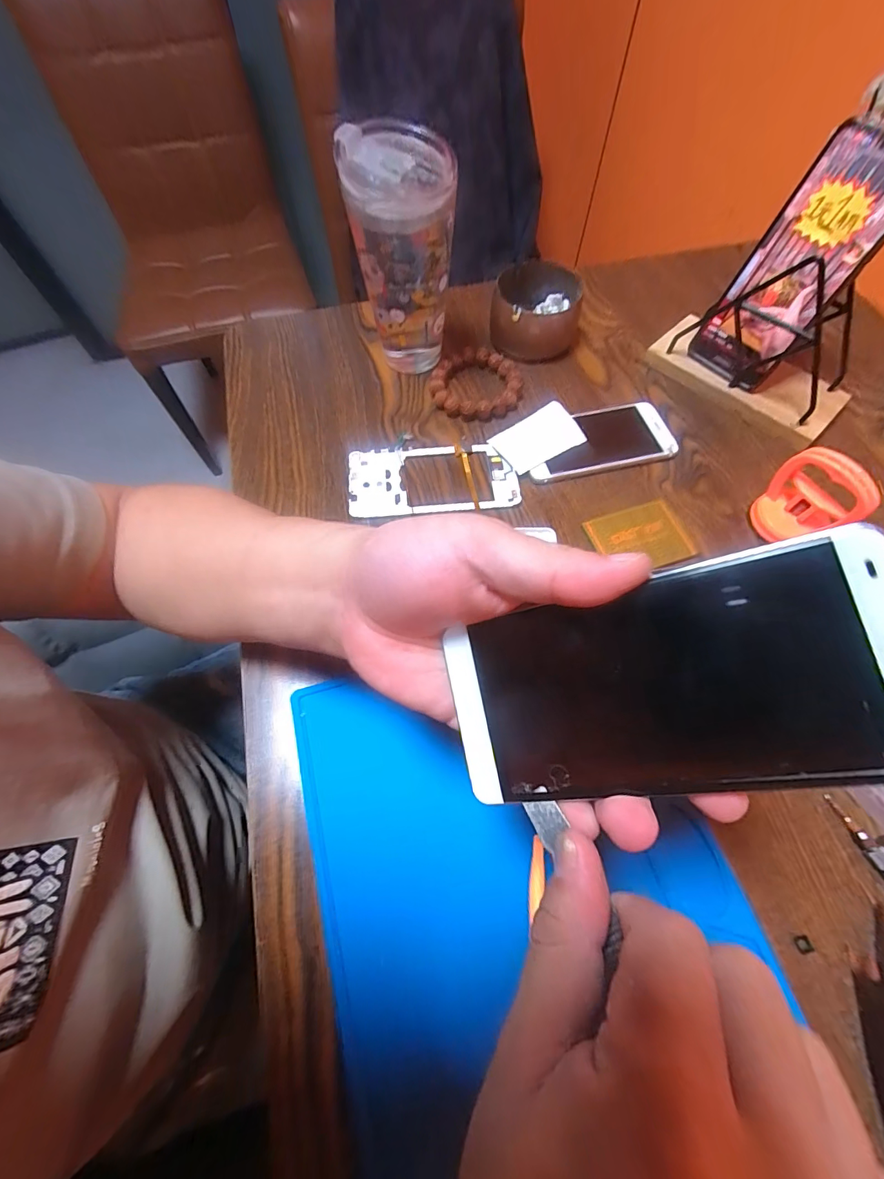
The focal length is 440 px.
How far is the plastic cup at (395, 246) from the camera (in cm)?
38.3
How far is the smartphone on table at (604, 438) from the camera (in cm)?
39.4
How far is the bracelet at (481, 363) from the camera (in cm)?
42.1
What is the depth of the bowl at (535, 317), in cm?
44.4
